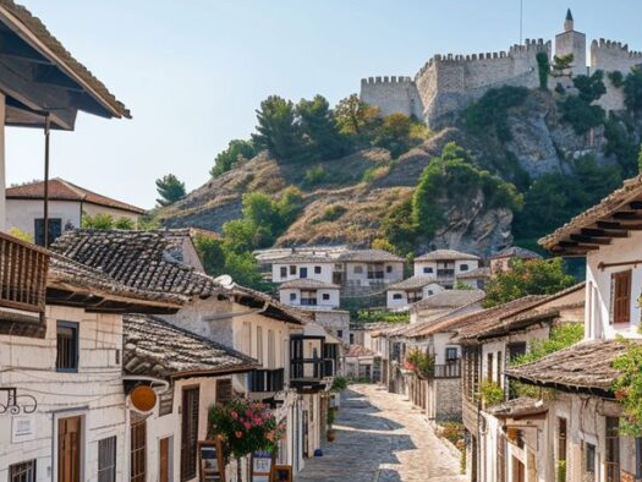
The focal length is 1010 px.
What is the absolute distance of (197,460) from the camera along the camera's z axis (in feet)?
65.4

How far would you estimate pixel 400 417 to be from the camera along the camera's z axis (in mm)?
51973

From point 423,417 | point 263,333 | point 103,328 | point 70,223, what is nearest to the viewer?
point 103,328

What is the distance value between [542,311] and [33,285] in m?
14.8

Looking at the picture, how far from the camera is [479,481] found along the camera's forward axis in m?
28.3

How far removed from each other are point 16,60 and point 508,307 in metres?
25.6

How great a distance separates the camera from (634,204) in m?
12.2

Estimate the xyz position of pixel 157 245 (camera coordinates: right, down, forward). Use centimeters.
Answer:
(-384, 10, 2370)

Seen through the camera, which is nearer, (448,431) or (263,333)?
(263,333)

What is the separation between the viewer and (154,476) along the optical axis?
56.4 ft

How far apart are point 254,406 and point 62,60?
522 inches

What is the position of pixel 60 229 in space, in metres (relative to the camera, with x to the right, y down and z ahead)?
(-9.08, -0.40, 35.39)

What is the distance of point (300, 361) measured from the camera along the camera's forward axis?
3408 cm

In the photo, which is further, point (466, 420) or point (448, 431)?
point (448, 431)

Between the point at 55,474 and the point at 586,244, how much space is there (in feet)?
30.2

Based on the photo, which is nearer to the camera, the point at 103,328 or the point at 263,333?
the point at 103,328

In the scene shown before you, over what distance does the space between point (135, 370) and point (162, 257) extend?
8.50 m

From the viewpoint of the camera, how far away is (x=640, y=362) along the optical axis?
25.1ft

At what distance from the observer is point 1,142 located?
11.7 meters

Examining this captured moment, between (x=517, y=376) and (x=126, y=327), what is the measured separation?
7.60 m

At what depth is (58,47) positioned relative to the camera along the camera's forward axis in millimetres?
9671

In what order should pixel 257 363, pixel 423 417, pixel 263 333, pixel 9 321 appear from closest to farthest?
pixel 9 321 → pixel 257 363 → pixel 263 333 → pixel 423 417

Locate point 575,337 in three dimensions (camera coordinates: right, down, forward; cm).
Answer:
(480, 181, 1880)
